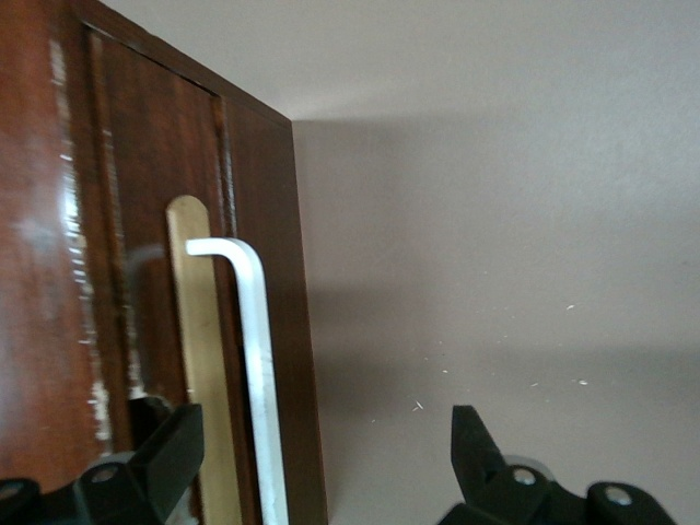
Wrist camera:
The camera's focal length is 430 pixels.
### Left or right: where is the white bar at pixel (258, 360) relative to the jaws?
Going by the photo, left.

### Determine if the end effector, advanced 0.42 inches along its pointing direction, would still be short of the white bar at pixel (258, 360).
yes

